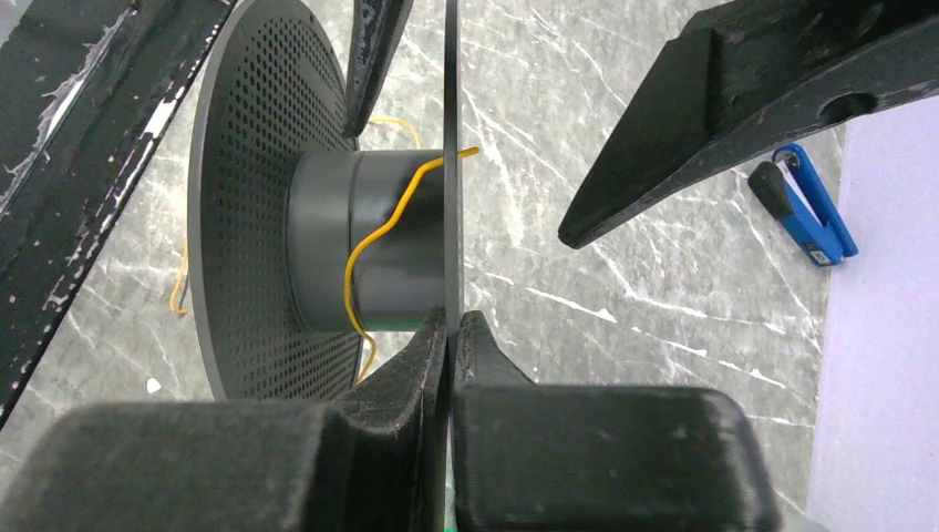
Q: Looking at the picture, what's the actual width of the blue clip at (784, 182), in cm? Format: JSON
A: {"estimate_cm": 6.0}
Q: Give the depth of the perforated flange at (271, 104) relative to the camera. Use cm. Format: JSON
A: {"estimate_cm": 17.2}
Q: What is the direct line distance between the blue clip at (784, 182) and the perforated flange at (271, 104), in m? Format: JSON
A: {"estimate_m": 0.564}
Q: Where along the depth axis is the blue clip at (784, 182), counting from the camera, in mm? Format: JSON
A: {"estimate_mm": 543}
